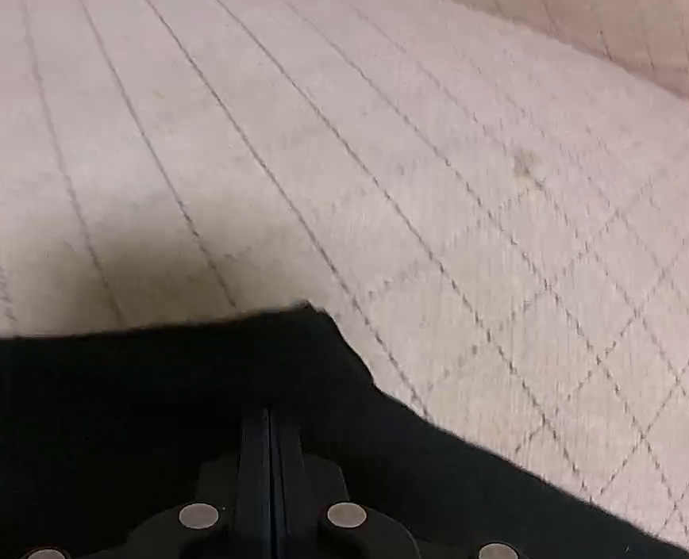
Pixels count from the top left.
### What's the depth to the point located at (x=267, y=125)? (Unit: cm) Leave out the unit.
19.0

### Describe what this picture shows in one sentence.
A gripper with dark jaws and round silver fasteners is over a piece of black cloth, which lies on a pale quilted surface with stitched lines and a small stain.

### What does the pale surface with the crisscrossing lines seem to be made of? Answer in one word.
Fabric

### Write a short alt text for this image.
Gripper over black cloth on pale quilted fabric

